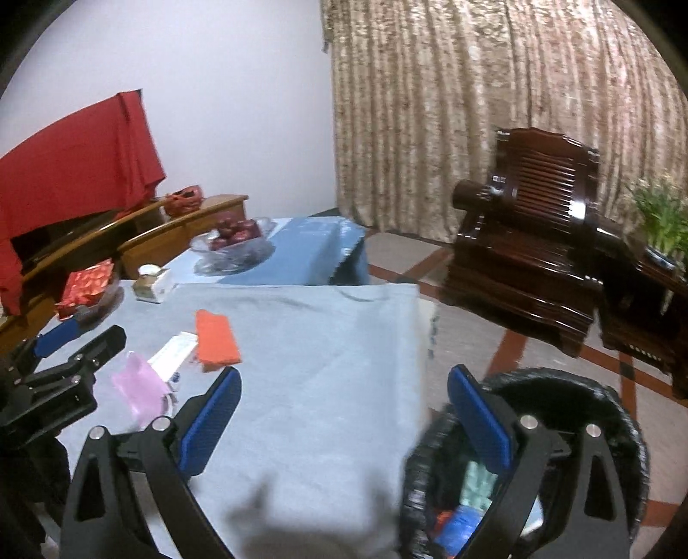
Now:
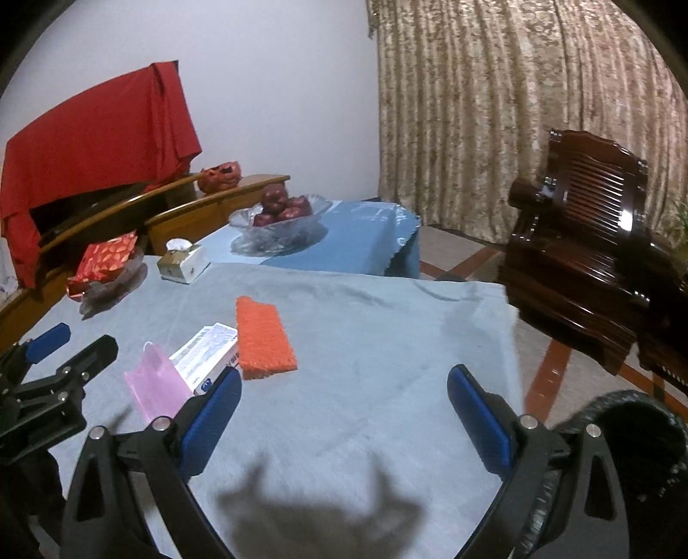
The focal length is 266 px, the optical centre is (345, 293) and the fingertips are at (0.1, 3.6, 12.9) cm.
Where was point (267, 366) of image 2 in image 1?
[219, 361]
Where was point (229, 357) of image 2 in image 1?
[192, 356]
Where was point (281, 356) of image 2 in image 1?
[230, 353]
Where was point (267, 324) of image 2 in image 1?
[220, 329]
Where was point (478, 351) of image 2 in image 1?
[379, 340]
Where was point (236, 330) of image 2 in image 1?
[196, 336]
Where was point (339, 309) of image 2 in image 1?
[275, 315]
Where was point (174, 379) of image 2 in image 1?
[152, 376]
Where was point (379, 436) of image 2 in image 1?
[296, 406]
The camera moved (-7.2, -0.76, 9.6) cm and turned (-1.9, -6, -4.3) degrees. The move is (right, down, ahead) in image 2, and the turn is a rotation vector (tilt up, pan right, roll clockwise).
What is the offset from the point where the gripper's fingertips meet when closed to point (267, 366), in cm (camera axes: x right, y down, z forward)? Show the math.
Match in image 1: (219, 361)
Lens distortion: too large to triangulate
Depth ≈ 28.9 cm
Right of the camera ≈ -8.9 cm
Down from the camera ≈ 8.4 cm
From the fingertips = (right, down, depth) − fingertips = (-8.9, 8.4, 28.9) − (0.1, 3.6, 12.9) = (-9.0, 4.8, 16.0) cm
Between the fingers? no
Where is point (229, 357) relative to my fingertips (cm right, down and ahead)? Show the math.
Match in image 1: (192, 356)
Lens distortion: too large to triangulate
Depth ≈ 30.4 cm
Right of the camera ≈ -14.5 cm
Down from the camera ≈ 8.0 cm
From the fingertips = (right, down, depth) − fingertips = (-14.5, 8.0, 30.4) − (0.1, 3.6, 12.9) = (-14.6, 4.4, 17.5) cm
Between the fingers? no
